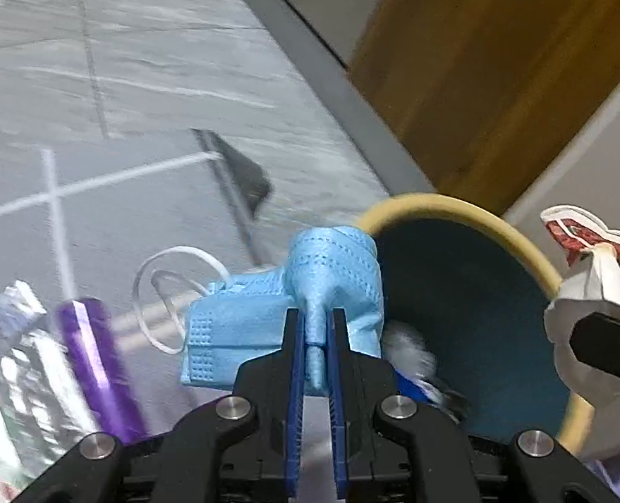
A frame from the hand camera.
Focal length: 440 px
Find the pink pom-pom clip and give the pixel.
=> I can't tell, because I don't see any pink pom-pom clip.
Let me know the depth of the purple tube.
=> About 212 mm
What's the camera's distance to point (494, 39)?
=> About 487 mm
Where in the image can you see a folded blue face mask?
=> (308, 294)
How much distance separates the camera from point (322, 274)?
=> About 127 mm
